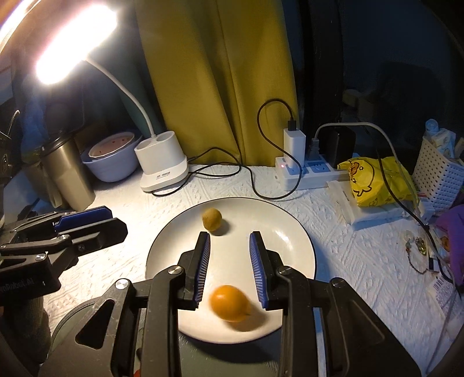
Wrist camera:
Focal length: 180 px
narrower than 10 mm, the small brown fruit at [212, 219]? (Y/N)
N.
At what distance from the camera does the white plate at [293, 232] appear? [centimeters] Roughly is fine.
19 cm.
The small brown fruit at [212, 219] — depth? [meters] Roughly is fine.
0.22 m.
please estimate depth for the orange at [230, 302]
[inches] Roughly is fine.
5 in.
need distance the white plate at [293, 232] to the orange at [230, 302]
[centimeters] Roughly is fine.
11 cm.
